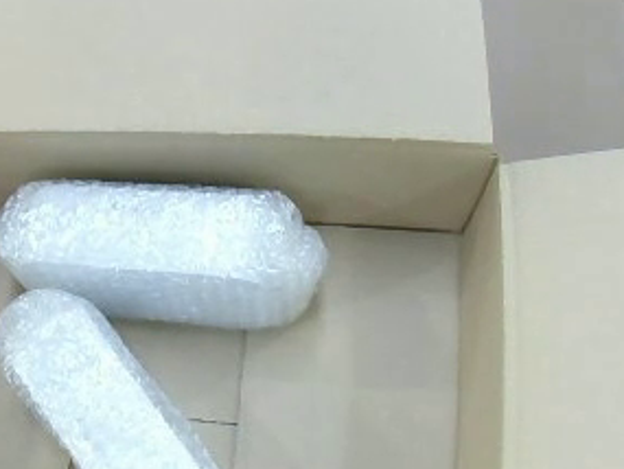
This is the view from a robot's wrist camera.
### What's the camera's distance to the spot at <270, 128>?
0.386 meters

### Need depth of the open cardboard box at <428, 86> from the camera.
0.393 meters

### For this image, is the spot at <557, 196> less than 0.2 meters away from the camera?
No

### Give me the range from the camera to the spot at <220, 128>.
0.386 meters

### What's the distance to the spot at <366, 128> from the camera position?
0.386 meters

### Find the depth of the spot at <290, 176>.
0.426 meters

